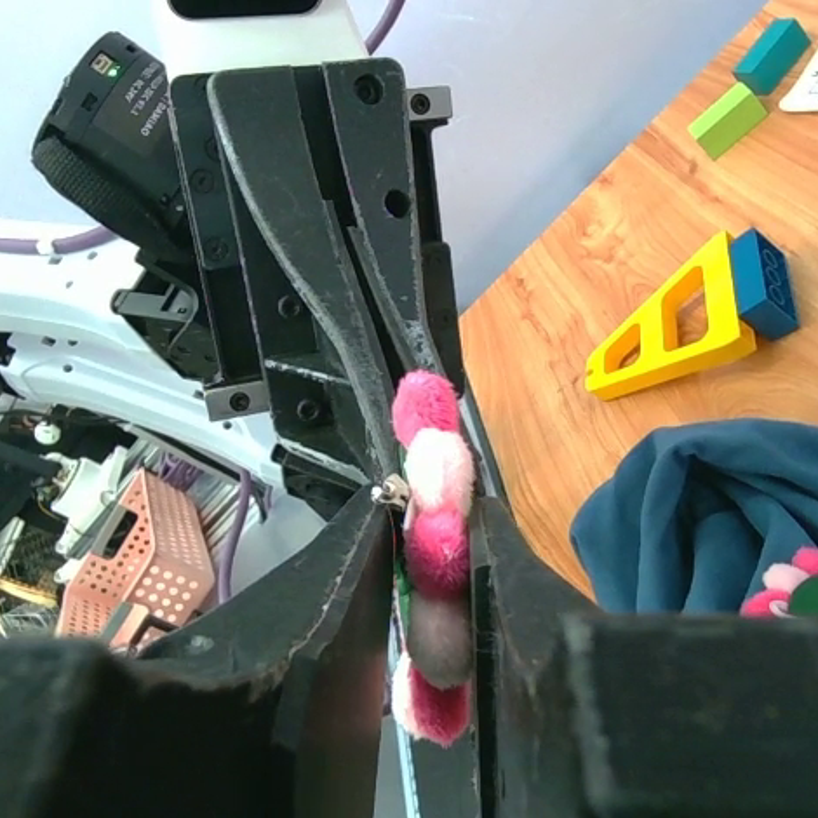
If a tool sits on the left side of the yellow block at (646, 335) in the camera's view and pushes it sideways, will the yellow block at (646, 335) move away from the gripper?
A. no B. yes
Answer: B
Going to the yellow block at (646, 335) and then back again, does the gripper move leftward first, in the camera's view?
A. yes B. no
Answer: B
